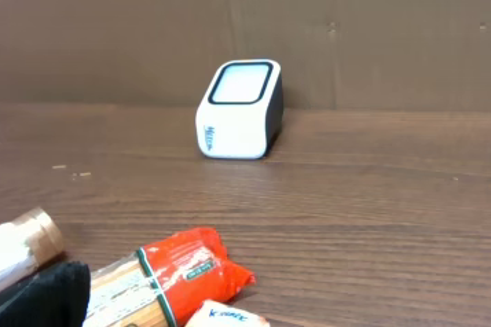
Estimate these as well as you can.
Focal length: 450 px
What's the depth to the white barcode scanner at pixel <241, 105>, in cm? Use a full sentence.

The white barcode scanner at pixel <241, 105> sits 53.8 cm from the camera.

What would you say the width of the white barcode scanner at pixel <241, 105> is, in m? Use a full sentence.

From the image, the width of the white barcode scanner at pixel <241, 105> is estimated at 0.106 m.

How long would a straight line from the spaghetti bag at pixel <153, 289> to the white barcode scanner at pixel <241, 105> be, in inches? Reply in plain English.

Straight-line distance, the spaghetti bag at pixel <153, 289> to the white barcode scanner at pixel <241, 105>: 10.5 in.

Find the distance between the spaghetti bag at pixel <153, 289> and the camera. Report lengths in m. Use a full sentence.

The estimated depth of the spaghetti bag at pixel <153, 289> from the camera is 0.313 m.

